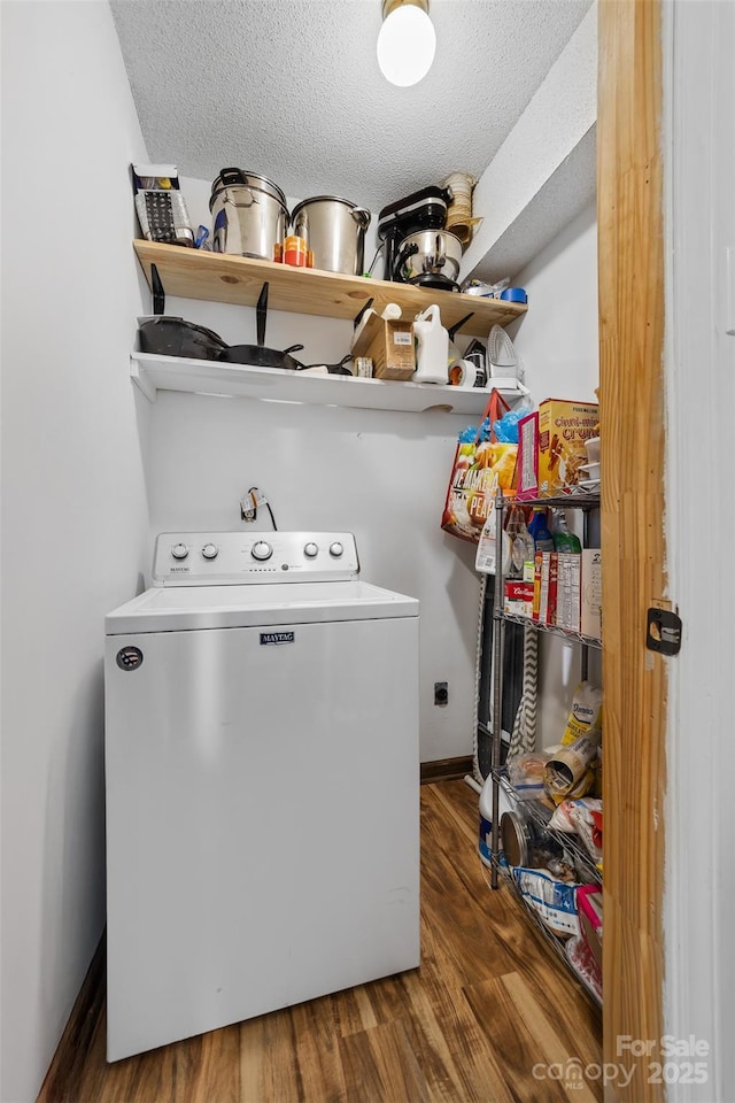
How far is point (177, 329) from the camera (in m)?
1.46
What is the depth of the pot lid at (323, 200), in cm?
162.0
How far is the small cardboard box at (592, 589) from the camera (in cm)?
106.4
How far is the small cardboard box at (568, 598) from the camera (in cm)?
114.8
